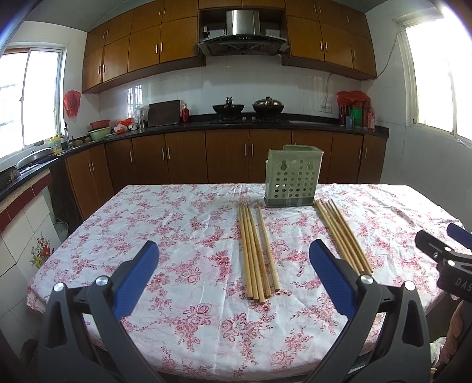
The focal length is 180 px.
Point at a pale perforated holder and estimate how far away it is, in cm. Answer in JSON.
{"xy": [292, 168], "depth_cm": 40.0}
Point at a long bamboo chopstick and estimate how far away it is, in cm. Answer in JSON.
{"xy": [239, 214], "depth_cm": 40.6}
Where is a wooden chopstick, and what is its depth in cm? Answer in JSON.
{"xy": [262, 224], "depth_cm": 37.0}
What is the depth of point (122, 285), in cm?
6.3
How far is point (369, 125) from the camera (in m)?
1.48
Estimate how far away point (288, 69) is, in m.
1.72
